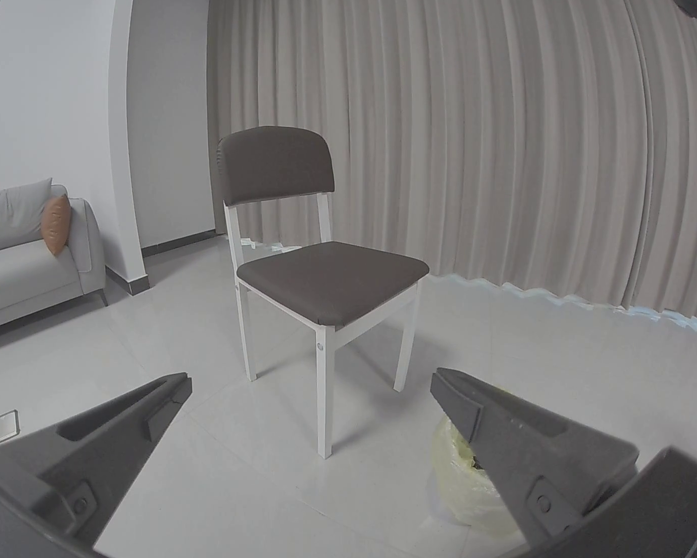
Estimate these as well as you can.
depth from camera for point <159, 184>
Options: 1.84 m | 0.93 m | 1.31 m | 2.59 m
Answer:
1.84 m
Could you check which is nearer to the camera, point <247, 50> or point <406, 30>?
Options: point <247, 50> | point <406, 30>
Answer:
point <406, 30>
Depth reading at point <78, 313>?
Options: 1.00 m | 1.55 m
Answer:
1.00 m
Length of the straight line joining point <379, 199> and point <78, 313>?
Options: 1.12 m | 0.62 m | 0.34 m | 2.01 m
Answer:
2.01 m
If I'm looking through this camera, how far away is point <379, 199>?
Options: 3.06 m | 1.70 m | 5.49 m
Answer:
1.70 m
